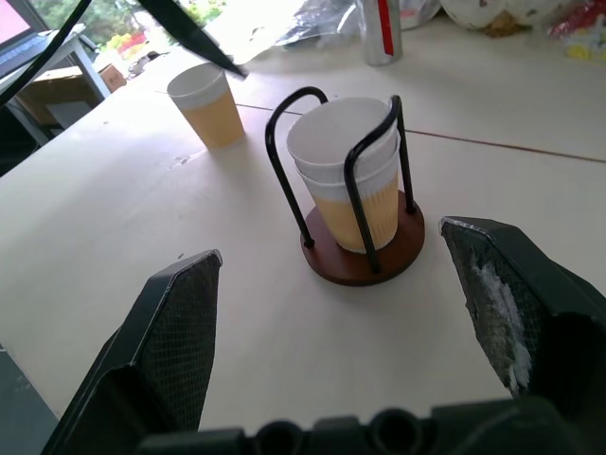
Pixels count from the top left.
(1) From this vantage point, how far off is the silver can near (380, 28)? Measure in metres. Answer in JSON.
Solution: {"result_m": 0.454}
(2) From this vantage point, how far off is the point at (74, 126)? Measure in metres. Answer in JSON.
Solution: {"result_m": 0.678}
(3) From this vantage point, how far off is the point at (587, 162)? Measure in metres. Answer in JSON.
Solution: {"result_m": 0.296}
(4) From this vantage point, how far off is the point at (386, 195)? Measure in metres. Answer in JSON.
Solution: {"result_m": 0.248}
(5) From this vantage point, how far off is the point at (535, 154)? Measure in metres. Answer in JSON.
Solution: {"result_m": 0.315}
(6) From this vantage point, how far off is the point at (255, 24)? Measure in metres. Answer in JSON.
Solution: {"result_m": 0.670}
